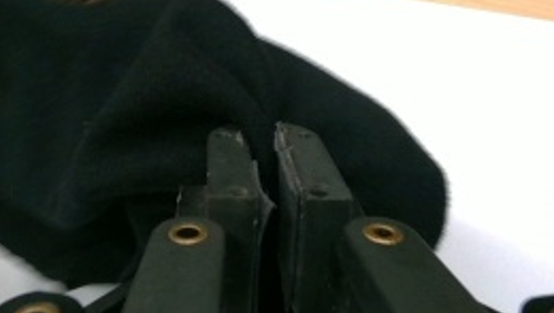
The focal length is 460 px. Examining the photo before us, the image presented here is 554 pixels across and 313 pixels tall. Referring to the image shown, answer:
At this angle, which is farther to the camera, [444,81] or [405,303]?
[444,81]

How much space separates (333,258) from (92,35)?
0.347ft

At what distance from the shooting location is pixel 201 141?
0.12 meters

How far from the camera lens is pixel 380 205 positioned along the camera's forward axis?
0.450ft

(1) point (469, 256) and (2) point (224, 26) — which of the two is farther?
(1) point (469, 256)

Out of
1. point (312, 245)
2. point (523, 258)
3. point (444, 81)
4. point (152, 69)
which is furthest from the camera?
point (444, 81)

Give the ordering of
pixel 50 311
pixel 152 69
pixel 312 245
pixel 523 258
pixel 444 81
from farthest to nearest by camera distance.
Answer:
1. pixel 444 81
2. pixel 523 258
3. pixel 152 69
4. pixel 312 245
5. pixel 50 311

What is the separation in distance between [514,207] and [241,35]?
167 millimetres

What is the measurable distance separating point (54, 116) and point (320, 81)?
8.6 centimetres

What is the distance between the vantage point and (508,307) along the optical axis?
20.1 cm

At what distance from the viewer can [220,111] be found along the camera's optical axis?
0.12m

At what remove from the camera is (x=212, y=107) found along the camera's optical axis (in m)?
0.12

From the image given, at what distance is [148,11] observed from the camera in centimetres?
13.9

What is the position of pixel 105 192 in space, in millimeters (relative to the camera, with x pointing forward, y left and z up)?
(109, 42, -9)

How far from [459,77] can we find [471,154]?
0.212 ft

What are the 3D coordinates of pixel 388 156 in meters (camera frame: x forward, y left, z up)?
(0.138, -0.032, 0.000)

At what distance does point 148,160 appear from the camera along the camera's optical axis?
4.31 inches

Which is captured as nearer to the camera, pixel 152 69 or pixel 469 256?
pixel 152 69

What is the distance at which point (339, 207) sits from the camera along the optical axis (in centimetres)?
8.0

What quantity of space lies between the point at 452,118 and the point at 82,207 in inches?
8.74

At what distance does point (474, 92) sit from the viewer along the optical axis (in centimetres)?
28.9

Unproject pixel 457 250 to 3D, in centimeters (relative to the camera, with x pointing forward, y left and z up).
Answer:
(22.0, -7.9, -4.2)
